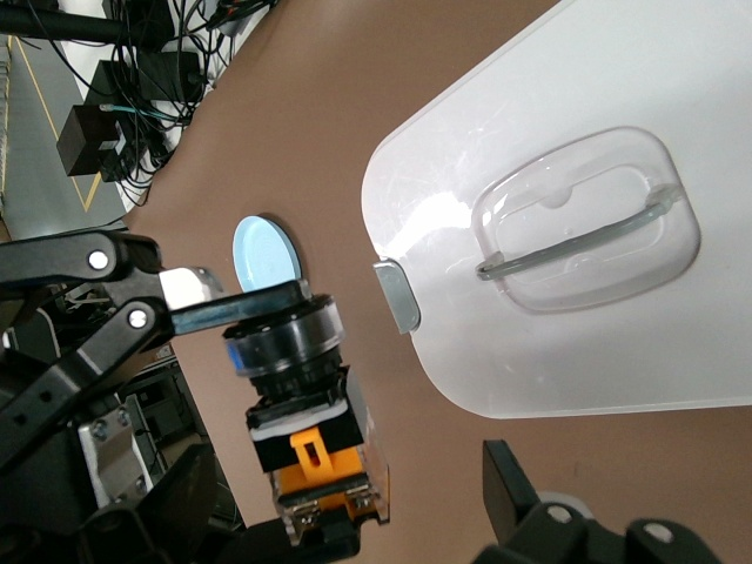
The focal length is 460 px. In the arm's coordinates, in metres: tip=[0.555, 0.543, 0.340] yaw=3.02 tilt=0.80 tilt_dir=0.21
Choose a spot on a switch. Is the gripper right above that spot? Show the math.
Switch: at (311, 442)
Spot straight below the gripper: (561, 303)
Gap right in the picture ≈ 0.022 m, after correcting for the viewing angle (in raw pixels, the point is left of the landing spot)
Gap up in the picture ≈ 0.034 m, after correcting for the viewing angle (in raw pixels, the point is below the landing spot)
Picture right, in the arm's axes = (cos(yaw), sin(yaw)) = (cos(3.02), sin(3.02)) = (-0.993, 0.121)
Picture up, in the arm's axes = (-sin(yaw), cos(yaw)) = (-0.121, -0.993)
Move = gap right × picture right + gap up × picture up = 0.022 × (-0.993, 0.121) + 0.034 × (-0.121, -0.993) = (-0.026, -0.031) m
Target = tip + move = (0.555, 0.543) + (-0.026, -0.031) = (0.529, 0.512) m
Length of the move = √((-0.026)² + (-0.031)²) = 0.040 m
Lined up (within 0.02 m)? 0.040 ≥ 0.02, so no
